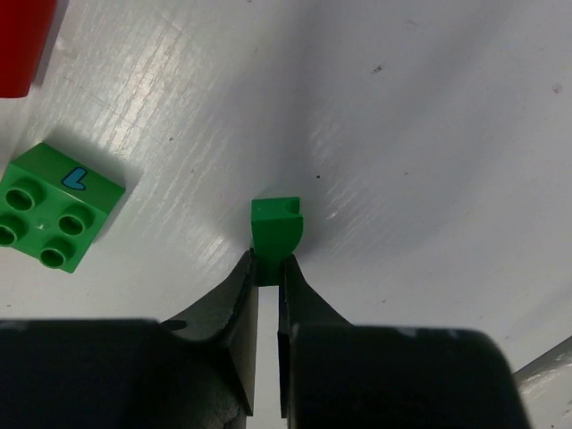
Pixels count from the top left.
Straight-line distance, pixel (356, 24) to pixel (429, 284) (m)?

Roughly 0.120 meters.

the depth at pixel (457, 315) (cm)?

Roughly 18.1 centimeters.

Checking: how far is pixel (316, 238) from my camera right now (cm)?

Roughly 14.9 centimeters.

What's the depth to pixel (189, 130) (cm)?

Roughly 12.2 centimeters.

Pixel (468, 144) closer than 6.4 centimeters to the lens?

Nope.

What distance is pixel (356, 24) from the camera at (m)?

Roughly 0.109 meters.

